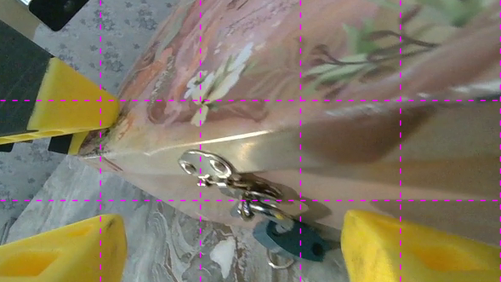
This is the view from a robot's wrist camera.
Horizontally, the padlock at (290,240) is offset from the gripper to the right.
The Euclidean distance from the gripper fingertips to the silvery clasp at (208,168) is 0.019 m.
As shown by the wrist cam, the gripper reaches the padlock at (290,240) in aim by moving down.
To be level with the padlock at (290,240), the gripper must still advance 0.023 m.
